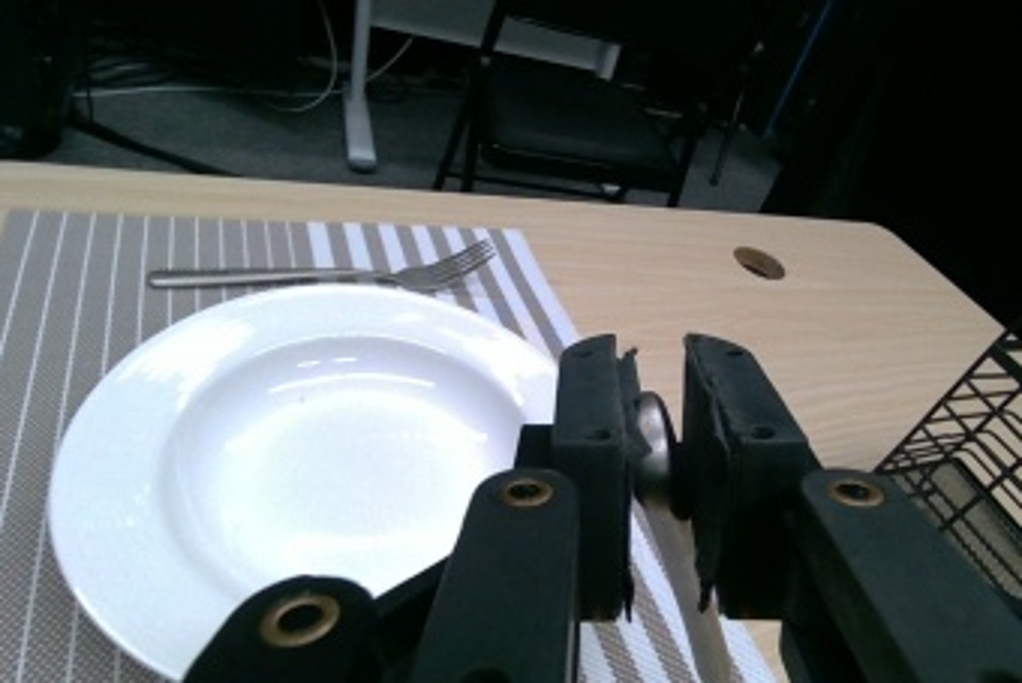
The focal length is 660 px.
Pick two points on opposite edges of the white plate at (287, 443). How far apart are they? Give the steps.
Real size ≈ 20.7 cm
Edge pixels: (55, 552), (533, 349)
Size in the image = √((533 - 55)² + (552 - 349)²) = 519 px
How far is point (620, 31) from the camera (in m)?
1.08
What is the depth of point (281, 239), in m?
0.41
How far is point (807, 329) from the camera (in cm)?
52.2
